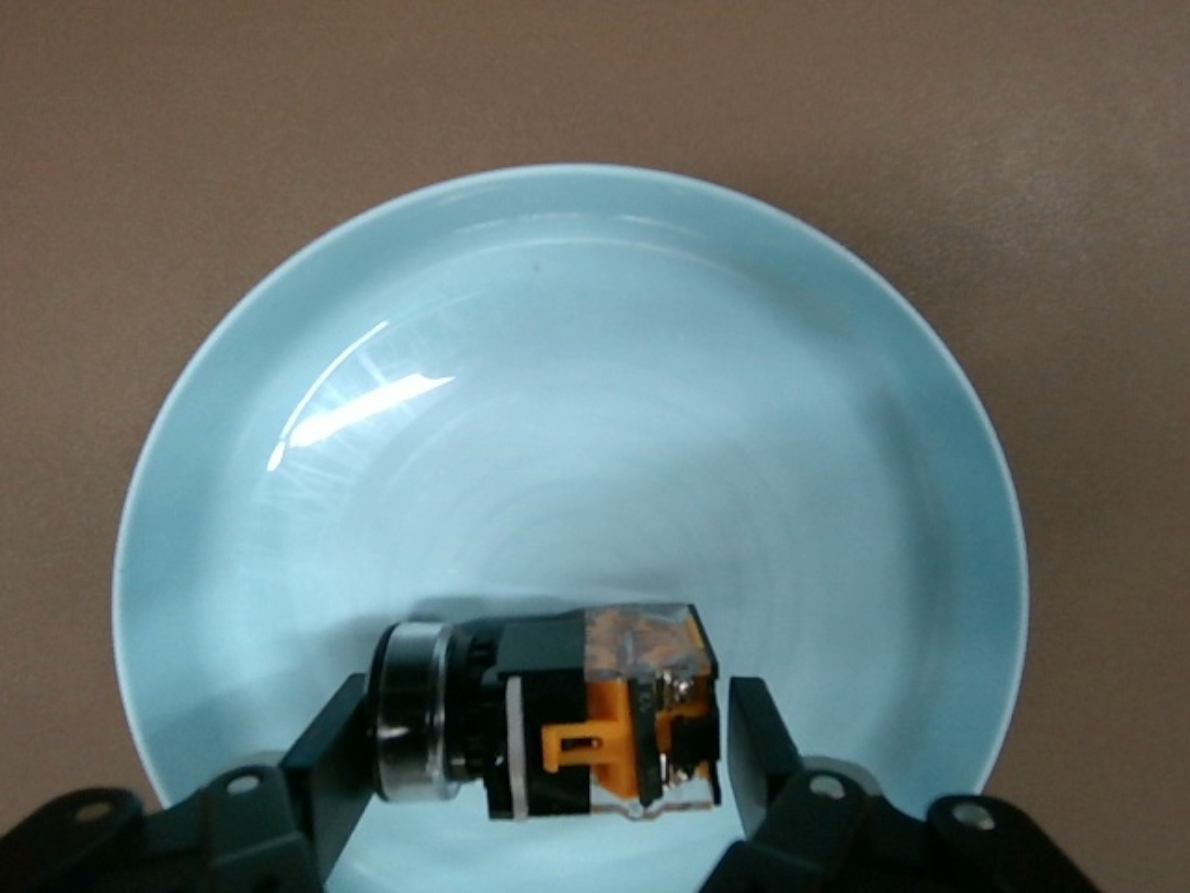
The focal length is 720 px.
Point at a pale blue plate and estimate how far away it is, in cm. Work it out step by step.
Location: (534, 389)
Endpoints: (134, 480), (1012, 491)
Size in pixels = sqrt((1012 - 134)^2 + (491 - 480)^2) = 878 px
Real size ≈ 17.2 cm
Distance from the camera = focal length * real size / size in pixels = 720 * 17.2 / 878 = 14.1 cm
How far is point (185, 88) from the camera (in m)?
0.146
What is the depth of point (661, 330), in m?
0.148
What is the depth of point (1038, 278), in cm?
15.8
